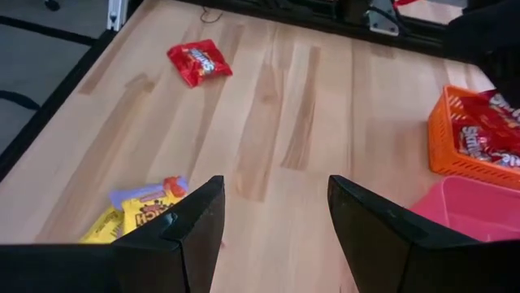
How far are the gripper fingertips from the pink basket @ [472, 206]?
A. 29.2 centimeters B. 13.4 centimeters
A.
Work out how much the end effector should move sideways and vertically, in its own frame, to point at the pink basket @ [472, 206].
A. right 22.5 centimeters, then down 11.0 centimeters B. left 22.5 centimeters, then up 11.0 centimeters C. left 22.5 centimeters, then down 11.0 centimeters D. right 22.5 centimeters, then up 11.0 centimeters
A.
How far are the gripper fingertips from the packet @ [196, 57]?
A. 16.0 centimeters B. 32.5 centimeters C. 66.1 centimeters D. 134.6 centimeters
B.
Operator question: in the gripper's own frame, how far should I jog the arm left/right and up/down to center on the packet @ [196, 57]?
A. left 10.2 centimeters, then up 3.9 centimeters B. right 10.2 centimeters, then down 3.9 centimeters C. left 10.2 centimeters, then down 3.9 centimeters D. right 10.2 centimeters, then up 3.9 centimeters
A.
